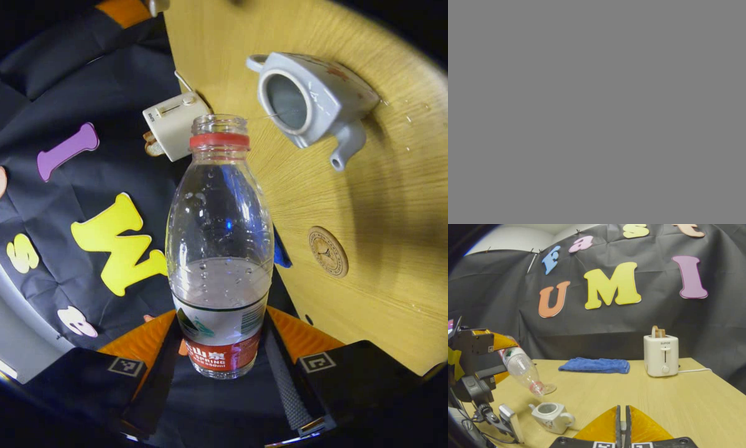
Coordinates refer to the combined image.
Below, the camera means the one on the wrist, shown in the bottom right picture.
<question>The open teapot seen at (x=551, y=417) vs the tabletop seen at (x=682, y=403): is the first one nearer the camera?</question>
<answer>Yes.</answer>
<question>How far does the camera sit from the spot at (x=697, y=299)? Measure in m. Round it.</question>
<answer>0.50 meters or so.</answer>
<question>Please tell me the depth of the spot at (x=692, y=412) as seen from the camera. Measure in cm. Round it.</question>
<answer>Roughly 18 centimeters.</answer>
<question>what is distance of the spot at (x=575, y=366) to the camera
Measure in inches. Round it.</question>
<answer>Roughly 26 inches from the viewpoint.</answer>
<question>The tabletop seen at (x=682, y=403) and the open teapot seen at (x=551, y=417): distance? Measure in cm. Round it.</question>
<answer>Approximately 30 centimeters.</answer>
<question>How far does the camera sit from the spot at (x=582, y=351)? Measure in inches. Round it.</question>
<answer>Roughly 33 inches from the viewpoint.</answer>
